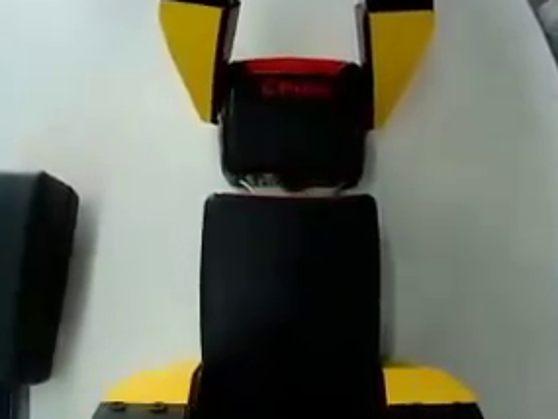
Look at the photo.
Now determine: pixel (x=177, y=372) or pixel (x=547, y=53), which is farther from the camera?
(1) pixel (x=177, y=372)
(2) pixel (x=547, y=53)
(2) pixel (x=547, y=53)
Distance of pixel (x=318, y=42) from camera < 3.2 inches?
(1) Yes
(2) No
(2) No
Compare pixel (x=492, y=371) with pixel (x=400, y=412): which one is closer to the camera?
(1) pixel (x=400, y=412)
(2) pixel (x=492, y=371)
(1) pixel (x=400, y=412)
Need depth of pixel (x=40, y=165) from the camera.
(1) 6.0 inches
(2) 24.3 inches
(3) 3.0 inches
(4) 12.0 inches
(1) 6.0 inches
